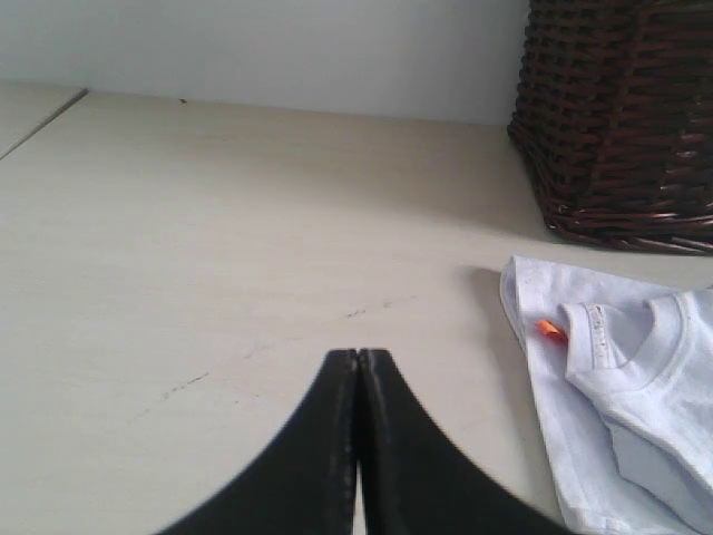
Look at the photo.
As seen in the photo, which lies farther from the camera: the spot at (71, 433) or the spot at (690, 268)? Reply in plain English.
The spot at (690, 268) is further.
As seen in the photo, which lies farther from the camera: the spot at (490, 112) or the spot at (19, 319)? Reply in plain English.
The spot at (490, 112) is further.
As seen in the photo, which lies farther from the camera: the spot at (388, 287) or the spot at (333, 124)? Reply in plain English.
The spot at (333, 124) is further.
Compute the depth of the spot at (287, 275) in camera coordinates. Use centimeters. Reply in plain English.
Estimated at 41.6 centimeters.
